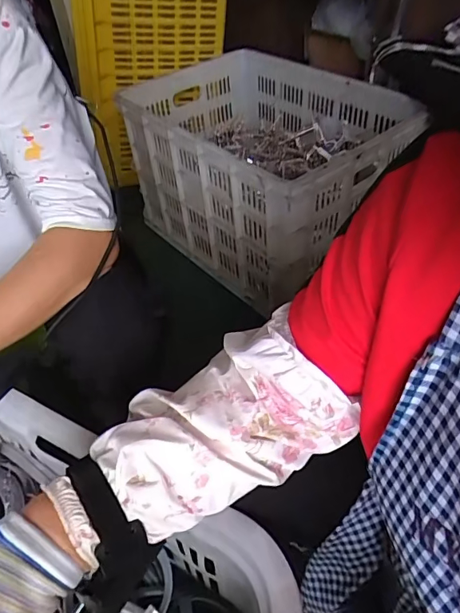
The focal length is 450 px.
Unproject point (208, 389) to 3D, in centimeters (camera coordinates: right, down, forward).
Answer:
(-1.7, 6.5, 35.7)

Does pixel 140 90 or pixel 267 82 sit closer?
pixel 140 90

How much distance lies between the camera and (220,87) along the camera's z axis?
4.553 feet

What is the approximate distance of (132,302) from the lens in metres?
0.56

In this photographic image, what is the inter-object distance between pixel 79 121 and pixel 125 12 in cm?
89.4

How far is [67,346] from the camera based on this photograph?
52.3cm

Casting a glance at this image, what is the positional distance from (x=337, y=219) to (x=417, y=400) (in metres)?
0.76

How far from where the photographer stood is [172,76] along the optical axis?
1318 millimetres

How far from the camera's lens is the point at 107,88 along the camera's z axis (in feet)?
4.59

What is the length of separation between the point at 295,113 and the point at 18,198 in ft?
3.12

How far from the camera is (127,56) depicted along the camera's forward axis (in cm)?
126.6

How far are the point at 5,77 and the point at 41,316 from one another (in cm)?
25.2

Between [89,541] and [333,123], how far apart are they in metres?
1.17

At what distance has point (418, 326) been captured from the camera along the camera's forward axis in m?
0.25

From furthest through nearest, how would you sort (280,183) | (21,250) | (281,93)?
(281,93) > (280,183) > (21,250)

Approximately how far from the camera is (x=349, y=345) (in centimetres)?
29.3

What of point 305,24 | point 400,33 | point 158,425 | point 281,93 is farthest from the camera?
point 305,24

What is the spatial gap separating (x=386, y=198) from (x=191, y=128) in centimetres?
126.2

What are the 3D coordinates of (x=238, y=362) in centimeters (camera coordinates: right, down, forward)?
(0.6, 4.3, 34.7)

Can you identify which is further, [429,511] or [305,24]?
[305,24]

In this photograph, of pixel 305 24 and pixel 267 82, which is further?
pixel 305 24

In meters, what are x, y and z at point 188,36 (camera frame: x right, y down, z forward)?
(-0.124, -0.797, 1.335)

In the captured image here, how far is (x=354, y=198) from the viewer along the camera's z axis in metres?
0.97
